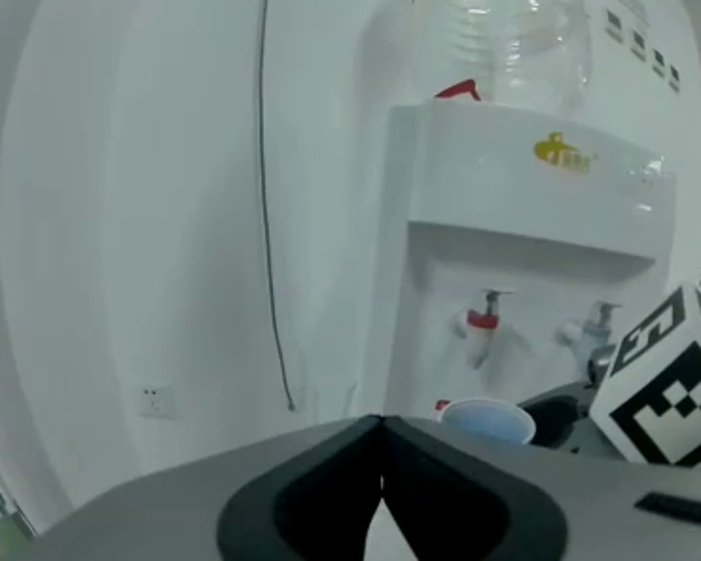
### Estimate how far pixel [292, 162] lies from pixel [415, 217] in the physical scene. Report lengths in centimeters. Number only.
30.6

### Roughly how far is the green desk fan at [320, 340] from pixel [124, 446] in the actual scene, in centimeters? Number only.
Not visible

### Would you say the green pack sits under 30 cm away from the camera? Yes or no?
No green pack in this image

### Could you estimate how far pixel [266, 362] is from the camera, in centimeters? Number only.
49.9

